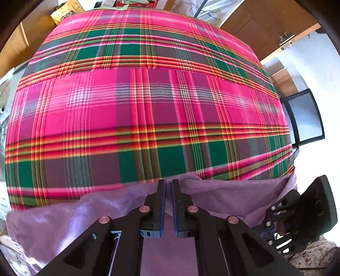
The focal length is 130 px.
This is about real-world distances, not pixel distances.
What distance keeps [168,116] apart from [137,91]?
6.4 cm

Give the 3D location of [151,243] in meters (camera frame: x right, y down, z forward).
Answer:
(-0.024, 0.132, 0.146)

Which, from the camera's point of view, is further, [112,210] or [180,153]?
[180,153]

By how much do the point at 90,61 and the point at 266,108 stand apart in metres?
0.465

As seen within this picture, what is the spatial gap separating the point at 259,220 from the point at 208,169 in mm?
128

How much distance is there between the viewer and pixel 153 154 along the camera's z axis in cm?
17.5

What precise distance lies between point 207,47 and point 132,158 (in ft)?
1.138

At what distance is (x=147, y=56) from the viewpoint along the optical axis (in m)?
0.198

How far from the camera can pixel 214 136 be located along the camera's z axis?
21.3 centimetres

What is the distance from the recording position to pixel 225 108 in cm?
23.5

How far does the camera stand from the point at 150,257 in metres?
0.140

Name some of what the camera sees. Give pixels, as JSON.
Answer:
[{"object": "black mesh chair", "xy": [304, 118]}, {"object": "purple fleece garment", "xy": [53, 222]}]

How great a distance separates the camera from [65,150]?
0.135m

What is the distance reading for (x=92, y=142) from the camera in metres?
0.151

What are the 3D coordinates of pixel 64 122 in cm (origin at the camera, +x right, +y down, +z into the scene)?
(-14.7, -3.8, 13.9)

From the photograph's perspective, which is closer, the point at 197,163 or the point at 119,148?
the point at 119,148

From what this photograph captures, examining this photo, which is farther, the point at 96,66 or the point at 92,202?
the point at 96,66

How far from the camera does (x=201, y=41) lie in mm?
264
